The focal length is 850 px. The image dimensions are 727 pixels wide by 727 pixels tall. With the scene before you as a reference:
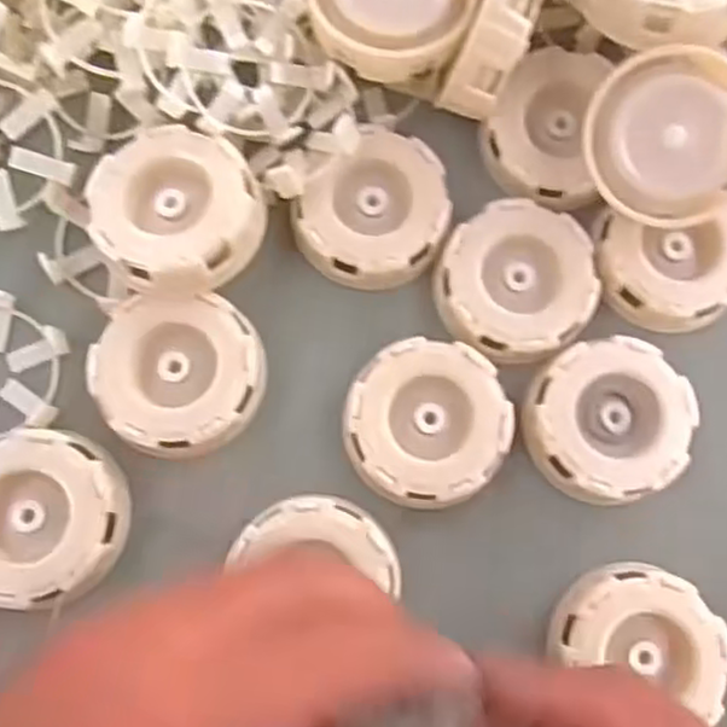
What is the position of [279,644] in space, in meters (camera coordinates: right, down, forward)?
(-0.020, 0.067, 0.206)

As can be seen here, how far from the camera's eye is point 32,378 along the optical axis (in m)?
0.331

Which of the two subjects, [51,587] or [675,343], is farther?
[675,343]

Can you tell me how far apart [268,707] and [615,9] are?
25.6 centimetres

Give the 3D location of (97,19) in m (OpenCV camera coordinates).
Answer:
(-0.097, -0.125, 0.309)

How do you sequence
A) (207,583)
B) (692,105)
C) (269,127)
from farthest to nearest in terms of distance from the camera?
(269,127), (692,105), (207,583)

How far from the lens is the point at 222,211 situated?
306mm

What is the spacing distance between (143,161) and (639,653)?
0.254 meters

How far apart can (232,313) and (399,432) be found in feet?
0.256

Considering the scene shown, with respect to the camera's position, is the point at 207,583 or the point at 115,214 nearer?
the point at 207,583

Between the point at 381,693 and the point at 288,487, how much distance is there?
12.1cm

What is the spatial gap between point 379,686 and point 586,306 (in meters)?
0.170

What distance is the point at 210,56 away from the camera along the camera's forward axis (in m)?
0.317

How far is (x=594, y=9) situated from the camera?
1.004ft

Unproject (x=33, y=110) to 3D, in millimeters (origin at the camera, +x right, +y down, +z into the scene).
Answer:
(-123, -95, 320)

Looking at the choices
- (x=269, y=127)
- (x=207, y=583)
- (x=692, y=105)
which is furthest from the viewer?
(x=269, y=127)

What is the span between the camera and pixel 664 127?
0.985 ft

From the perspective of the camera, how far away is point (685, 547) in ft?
1.078

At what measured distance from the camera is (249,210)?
1.010 feet

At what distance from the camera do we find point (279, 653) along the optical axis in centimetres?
20.5

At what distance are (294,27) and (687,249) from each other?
0.177m

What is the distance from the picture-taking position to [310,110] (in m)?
0.338
